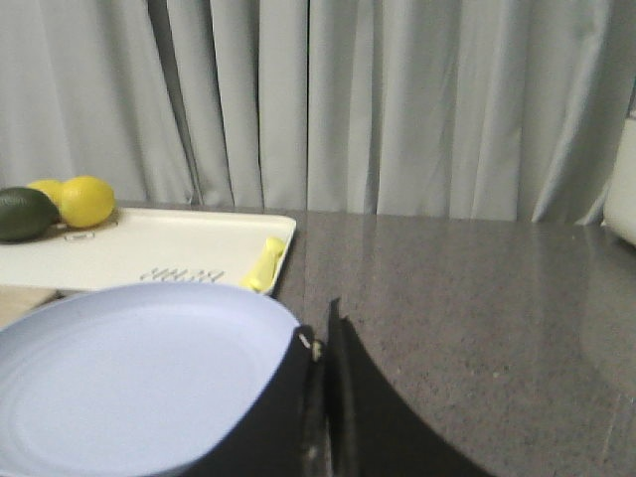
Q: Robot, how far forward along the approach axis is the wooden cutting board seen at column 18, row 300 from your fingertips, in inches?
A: 11.1 inches forward.
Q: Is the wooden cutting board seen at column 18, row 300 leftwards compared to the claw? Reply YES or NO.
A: YES
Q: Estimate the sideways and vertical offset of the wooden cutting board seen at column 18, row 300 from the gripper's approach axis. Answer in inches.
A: 10.4 inches left and 5.5 inches down.
